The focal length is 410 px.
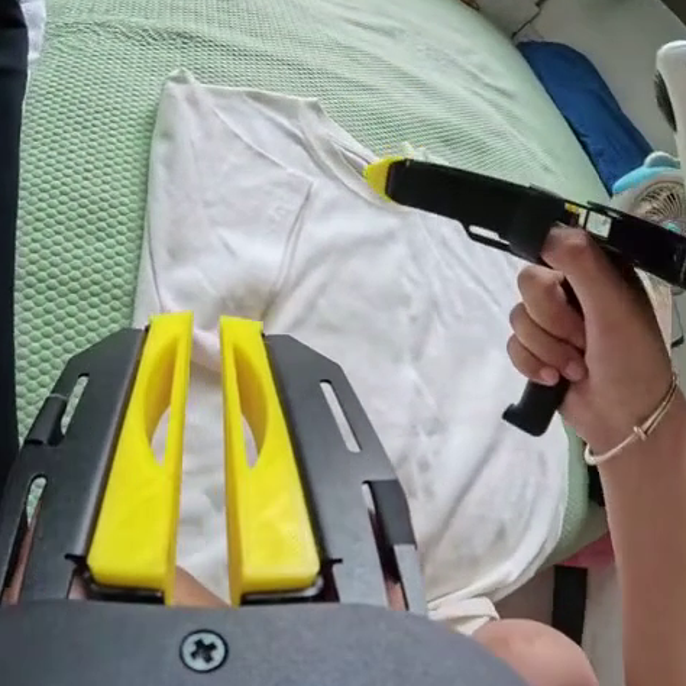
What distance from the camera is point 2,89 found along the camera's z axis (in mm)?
142

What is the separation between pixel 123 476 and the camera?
0.07 metres

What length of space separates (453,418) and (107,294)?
1.006 ft

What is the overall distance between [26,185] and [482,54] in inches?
46.89

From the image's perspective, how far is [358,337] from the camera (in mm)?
336

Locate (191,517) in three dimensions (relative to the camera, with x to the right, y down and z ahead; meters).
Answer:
(-0.088, 0.109, 0.225)

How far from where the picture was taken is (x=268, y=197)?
1.032 feet

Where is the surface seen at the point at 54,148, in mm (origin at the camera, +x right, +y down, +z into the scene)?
(-193, -142, 215)

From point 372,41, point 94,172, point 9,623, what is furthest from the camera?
point 372,41

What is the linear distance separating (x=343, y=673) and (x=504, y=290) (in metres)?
0.49

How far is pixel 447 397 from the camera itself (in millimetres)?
378

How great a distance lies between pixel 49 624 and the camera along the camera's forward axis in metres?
0.04

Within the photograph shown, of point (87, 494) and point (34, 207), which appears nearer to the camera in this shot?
point (87, 494)

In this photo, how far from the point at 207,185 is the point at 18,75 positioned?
15.5 cm

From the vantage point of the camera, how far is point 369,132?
1.451 feet

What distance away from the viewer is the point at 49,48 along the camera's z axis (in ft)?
0.77

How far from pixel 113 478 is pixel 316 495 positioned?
0.04 metres

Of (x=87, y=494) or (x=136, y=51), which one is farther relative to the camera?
(x=136, y=51)

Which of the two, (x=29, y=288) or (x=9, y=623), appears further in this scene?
(x=29, y=288)

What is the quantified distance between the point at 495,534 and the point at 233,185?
39.5cm

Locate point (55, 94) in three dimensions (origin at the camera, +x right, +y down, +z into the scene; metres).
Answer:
(-0.207, -0.200, 0.224)

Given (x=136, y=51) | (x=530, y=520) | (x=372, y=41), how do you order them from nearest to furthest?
(x=136, y=51)
(x=530, y=520)
(x=372, y=41)

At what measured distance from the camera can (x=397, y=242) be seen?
39.7cm
